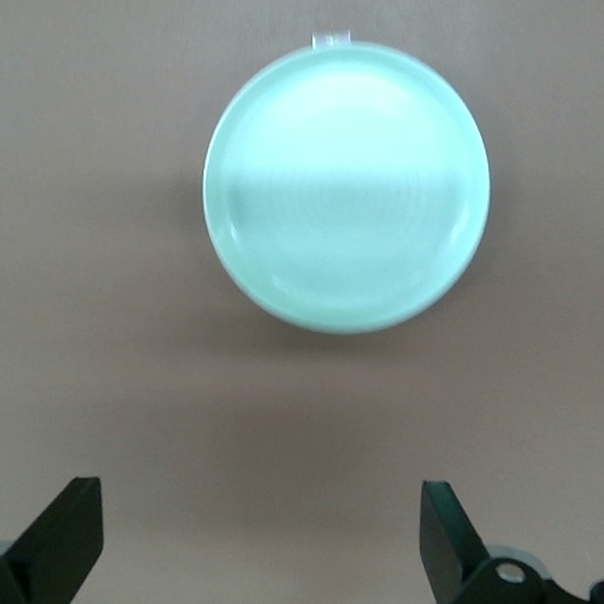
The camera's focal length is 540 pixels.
estimated width of the plate: 0.19 m.
the plate depth estimate: 0.36 m.
